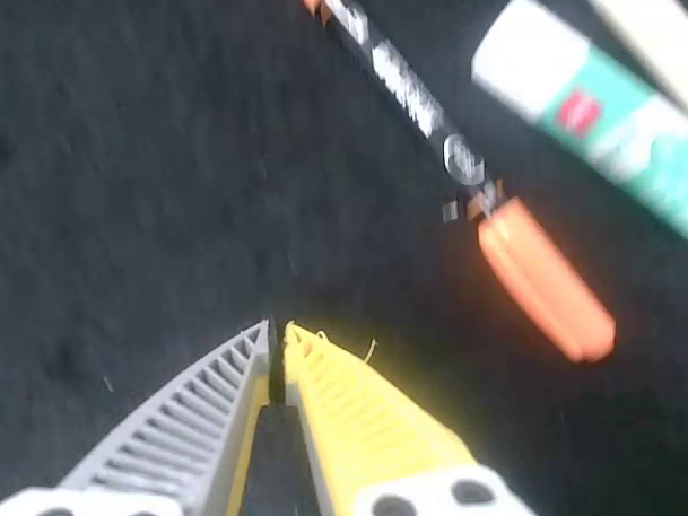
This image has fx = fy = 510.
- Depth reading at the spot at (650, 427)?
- approx. 5.2 in
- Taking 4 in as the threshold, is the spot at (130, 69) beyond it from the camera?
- yes
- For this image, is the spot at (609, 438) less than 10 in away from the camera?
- yes
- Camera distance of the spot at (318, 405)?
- approx. 3.9 in
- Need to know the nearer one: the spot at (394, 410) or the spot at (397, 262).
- the spot at (394, 410)
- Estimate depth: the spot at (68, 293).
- approx. 5.7 in
